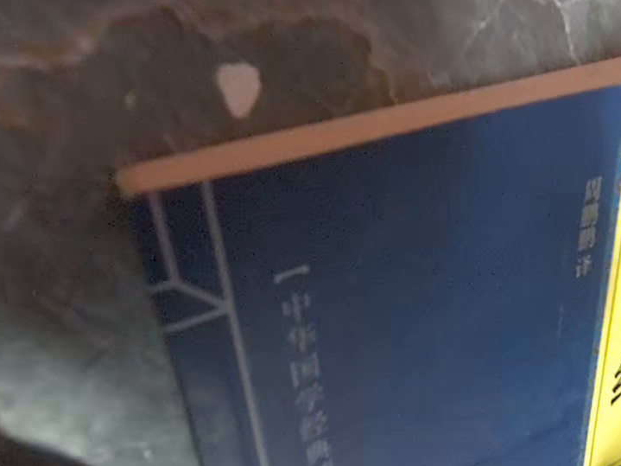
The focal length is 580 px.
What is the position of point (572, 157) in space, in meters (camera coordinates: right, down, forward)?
(0.047, -0.013, 0.098)

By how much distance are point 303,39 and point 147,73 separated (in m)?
0.020

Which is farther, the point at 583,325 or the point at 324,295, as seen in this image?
the point at 583,325

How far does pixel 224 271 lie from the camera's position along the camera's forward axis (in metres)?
0.082

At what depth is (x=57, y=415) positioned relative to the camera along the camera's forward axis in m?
0.086

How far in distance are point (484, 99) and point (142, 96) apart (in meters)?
0.050

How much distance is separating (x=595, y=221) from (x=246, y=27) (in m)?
0.073

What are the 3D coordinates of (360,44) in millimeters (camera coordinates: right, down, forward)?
(8, -26, 86)

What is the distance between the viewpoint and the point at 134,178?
78 mm

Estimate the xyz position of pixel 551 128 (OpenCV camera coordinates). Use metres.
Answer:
(0.041, -0.017, 0.094)

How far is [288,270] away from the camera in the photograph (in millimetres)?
85

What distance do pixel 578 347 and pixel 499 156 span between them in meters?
0.053

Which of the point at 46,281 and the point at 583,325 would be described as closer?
the point at 46,281

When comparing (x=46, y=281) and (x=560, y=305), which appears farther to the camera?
(x=560, y=305)

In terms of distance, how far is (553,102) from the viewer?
0.304ft

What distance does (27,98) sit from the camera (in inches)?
2.84

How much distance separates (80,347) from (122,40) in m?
0.036

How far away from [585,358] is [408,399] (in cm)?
4.7

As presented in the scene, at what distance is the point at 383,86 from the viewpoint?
90 millimetres

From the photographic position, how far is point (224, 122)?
0.082m

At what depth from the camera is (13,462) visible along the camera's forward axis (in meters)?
0.086
